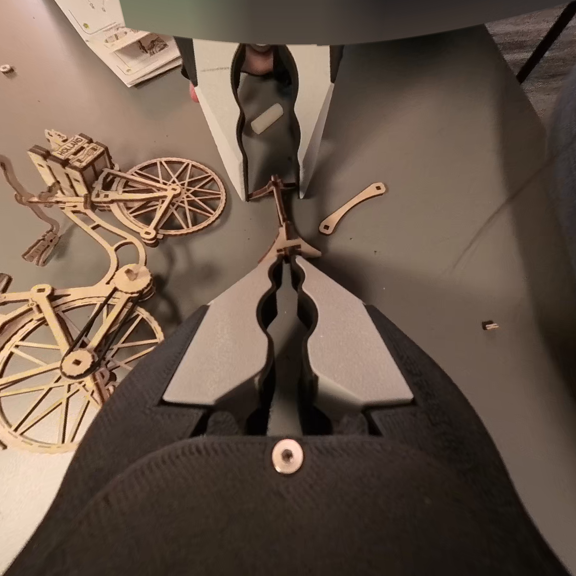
Query: Say how far the spot at (x=185, y=393) is from the spot at (x=255, y=426). Report lengths in inches.
Result: 3.2
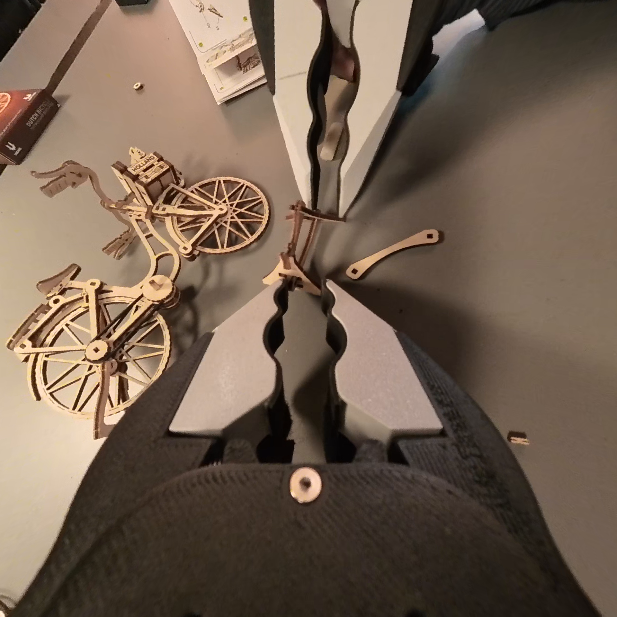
Query: Say how far the spot at (x=354, y=293) is from the spot at (x=307, y=119). Report lengths in inches.
Result: 3.8
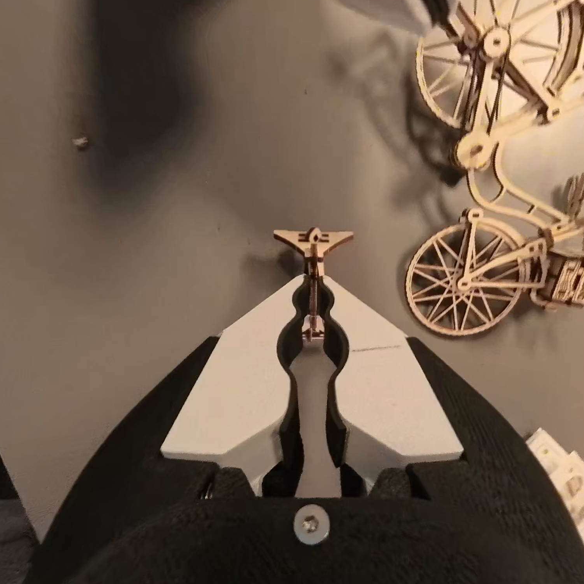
Query: Say how far the spot at (x=231, y=264) is from the spot at (x=361, y=157). Report lengths in inches.
Result: 3.7
